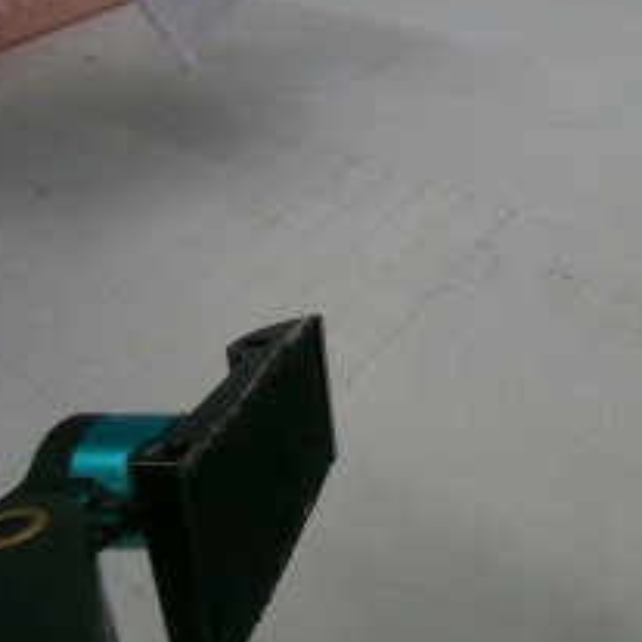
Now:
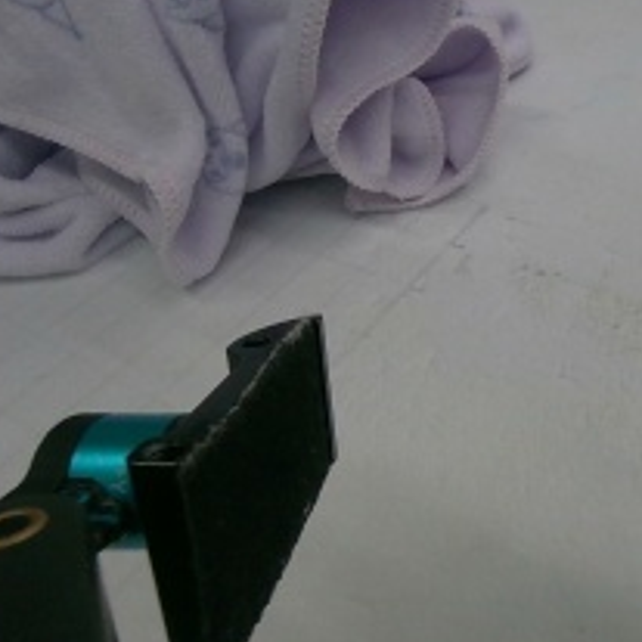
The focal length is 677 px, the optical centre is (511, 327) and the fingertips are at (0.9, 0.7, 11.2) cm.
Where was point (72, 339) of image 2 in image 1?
[110, 325]
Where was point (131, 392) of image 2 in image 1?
[170, 379]
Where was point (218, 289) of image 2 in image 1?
[250, 283]
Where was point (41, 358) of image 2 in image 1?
[80, 342]
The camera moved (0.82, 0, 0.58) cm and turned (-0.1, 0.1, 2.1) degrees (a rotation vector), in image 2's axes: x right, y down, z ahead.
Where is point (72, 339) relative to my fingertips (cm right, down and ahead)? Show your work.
Same point in image 1: (110, 325)
Lens distortion: small
Without the rotation = (110, 325) rotated by (0.1, -0.1, -2.1) degrees = (109, 339)
Parallax in x = 109 - 72 = 37 px
Pixels from centre = 109 - 511 = -402 px
Depth = (focal length * move right - pixels from centre * move ahead) / parallax = (677 * 0.82 - (-402) * 0.58) / 37 = (555.14 - (-233.16)) / 37 = 788.3 / 37 = 21.3 cm
Right of the camera = (x - centre x) * depth / focal length = (72 - 511) * 21.3 / 677 = -13.8 cm
Down from the camera = (y - centre y) * depth / focal length = (339 - 327) * 21.3 / 677 = 0.4 cm
Offset = (right, down, depth) - fingertips = (-13.8, 0.4, 21.3) - (0.9, 0.7, 11.2) = (-14.7, -0.3, 10.1) cm
Would closing now pinch that exact spot? no
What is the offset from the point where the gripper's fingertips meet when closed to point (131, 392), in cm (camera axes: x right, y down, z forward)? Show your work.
Same point in image 1: (170, 379)
Lens distortion: small
Without the rotation = (170, 379) rotated by (0.1, -0.1, -2.1) degrees = (171, 390)
Parallax in x = 171 - 131 = 40 px
Pixels from centre = 171 - 511 = -340 px
Depth = (focal length * move right - pixels from centre * move ahead) / parallax = (677 * 0.82 - (-340) * 0.58) / 40 = (555.14 - (-197.2)) / 40 = 752.34 / 40 = 18.8 cm
Right of the camera = (x - centre x) * depth / focal length = (131 - 511) * 18.8 / 677 = -10.6 cm
Down from the camera = (y - centre y) * depth / focal length = (392 - 327) * 18.8 / 677 = 1.8 cm
Offset = (right, down, depth) - fingertips = (-10.6, 1.8, 18.8) - (0.9, 0.7, 11.2) = (-11.5, 1.1, 7.6) cm
Would closing now pinch that exact spot? no
